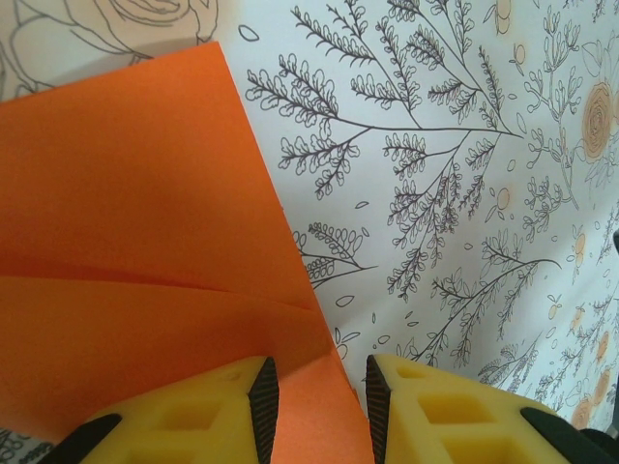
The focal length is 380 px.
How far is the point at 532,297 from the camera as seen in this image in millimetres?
181

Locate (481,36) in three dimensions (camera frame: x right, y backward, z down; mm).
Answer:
(57, -126, -66)

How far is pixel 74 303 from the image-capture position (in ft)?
0.212

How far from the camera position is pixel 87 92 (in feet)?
0.203

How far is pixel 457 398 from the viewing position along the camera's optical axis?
0.231 feet

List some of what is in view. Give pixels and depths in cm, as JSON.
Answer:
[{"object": "part-folded orange paper", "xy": [145, 242], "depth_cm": 7.0}]

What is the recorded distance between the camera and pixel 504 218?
0.503 ft

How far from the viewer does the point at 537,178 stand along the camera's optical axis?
16.5cm

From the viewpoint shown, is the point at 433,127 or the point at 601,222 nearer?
the point at 433,127

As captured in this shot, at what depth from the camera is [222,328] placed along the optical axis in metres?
0.083

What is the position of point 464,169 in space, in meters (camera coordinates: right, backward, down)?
(0.053, -0.132, -0.022)

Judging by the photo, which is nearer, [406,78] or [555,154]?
[406,78]

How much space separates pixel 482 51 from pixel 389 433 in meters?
0.123

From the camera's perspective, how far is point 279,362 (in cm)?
9.4

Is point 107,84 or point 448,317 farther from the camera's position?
point 448,317

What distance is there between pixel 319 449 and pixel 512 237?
115 millimetres

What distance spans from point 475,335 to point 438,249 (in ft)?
0.163

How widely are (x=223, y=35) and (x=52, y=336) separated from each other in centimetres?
6.4
